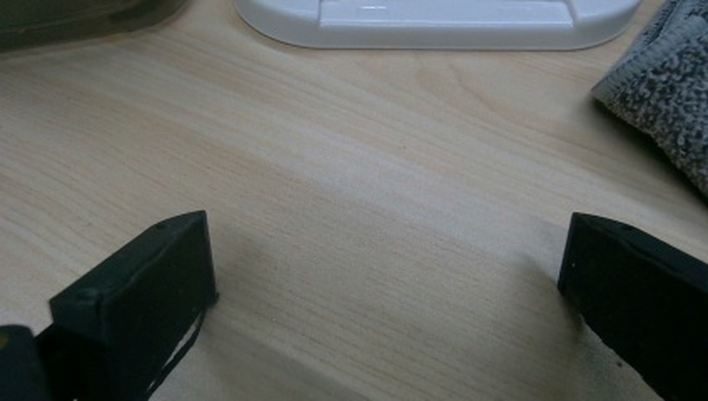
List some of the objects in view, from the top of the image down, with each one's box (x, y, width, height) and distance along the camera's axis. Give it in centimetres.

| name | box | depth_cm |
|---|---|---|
| gray towel | [593, 0, 115, 197] | 9.7 |
| white plastic tray | [235, 0, 405, 50] | 13.1 |

